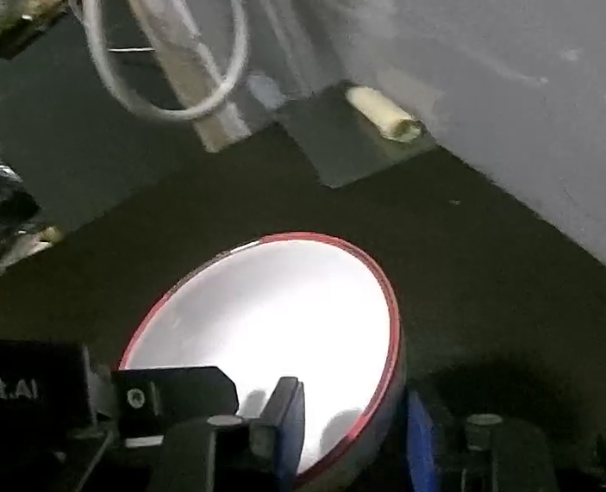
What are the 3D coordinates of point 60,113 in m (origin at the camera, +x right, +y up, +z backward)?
(-0.450, 0.241, -1.102)

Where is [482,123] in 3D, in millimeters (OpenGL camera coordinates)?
(95, 65, -327)

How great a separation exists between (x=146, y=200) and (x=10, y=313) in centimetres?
15.1

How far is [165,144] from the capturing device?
118.7cm

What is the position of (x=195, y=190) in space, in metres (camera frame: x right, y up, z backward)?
(-0.087, 0.044, -0.511)

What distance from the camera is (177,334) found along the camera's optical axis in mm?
180

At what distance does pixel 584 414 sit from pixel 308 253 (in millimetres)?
123

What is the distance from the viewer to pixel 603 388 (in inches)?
8.47

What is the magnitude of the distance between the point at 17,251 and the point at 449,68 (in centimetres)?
155.8

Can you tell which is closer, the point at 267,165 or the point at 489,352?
the point at 489,352

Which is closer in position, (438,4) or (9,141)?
(438,4)

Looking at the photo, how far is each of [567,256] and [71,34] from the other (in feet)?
3.329

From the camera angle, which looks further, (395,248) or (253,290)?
(395,248)

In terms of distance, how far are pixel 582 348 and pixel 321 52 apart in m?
0.440

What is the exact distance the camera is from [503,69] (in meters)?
0.270

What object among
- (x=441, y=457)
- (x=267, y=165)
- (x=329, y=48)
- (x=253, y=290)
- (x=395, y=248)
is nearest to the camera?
(x=441, y=457)

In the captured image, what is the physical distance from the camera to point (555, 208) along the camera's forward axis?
29.4cm

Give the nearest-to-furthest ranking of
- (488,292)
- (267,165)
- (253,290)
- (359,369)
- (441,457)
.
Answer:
1. (441,457)
2. (359,369)
3. (253,290)
4. (488,292)
5. (267,165)

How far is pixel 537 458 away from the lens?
79 millimetres

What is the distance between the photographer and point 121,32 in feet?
3.496

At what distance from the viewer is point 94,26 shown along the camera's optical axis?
595 mm

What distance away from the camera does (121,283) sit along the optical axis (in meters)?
0.442

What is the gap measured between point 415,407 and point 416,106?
1.061 ft
